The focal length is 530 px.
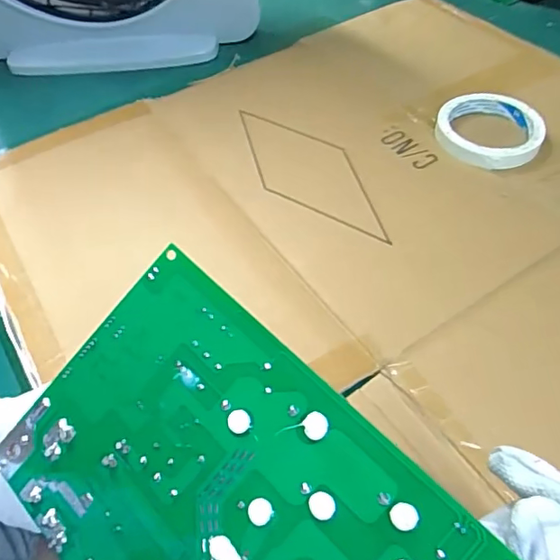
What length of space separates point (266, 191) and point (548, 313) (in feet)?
0.815

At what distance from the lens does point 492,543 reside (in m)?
0.191

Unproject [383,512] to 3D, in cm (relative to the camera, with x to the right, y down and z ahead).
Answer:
(4.0, 8.9, 20.3)

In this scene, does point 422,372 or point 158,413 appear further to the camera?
point 422,372

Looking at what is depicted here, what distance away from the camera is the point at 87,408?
0.826 ft

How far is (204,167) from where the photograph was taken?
0.499 meters

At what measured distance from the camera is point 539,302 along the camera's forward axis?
394mm

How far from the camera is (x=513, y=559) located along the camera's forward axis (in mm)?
188

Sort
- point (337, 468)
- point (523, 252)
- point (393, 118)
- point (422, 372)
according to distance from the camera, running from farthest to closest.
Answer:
point (393, 118)
point (523, 252)
point (422, 372)
point (337, 468)

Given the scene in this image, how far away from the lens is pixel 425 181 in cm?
47.5

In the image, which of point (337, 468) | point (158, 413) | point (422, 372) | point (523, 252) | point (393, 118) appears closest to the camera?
point (337, 468)

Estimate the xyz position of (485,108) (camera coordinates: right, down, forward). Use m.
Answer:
(0.202, -0.169, 0.523)

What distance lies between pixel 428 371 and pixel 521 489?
0.169m

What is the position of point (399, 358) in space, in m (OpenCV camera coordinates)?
(0.082, 0.054, 0.366)

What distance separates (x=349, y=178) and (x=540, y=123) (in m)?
0.188

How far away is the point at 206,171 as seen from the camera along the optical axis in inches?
19.45

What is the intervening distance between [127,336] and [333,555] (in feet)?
0.435

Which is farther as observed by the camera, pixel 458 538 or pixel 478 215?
pixel 478 215

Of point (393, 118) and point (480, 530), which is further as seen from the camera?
point (393, 118)

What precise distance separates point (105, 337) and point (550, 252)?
343mm

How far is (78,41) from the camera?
644 mm

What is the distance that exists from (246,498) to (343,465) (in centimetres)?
4.3

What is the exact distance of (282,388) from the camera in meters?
0.228
